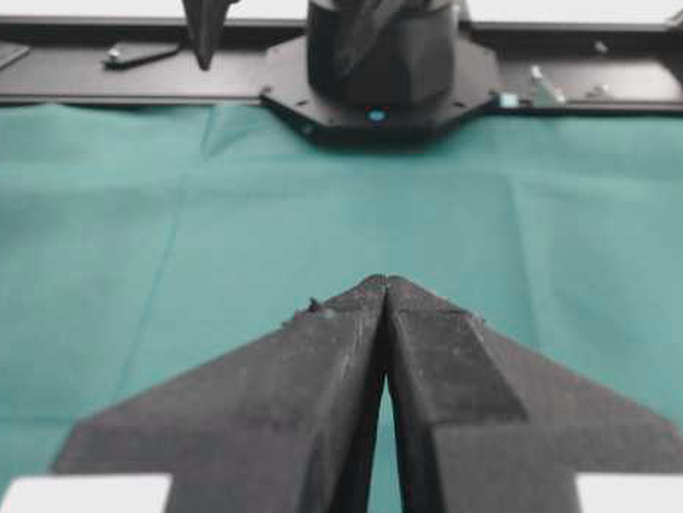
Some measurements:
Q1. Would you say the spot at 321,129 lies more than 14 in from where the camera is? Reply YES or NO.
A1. YES

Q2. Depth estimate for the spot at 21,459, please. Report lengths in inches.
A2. Looks like 18.5 in.

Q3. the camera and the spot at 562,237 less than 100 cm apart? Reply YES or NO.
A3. YES

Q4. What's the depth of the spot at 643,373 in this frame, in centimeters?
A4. The spot at 643,373 sits about 51.0 cm away.

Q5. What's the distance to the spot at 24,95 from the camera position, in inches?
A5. Around 30.2 in.

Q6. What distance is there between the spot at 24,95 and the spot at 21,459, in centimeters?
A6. Best guess: 38.9 cm.

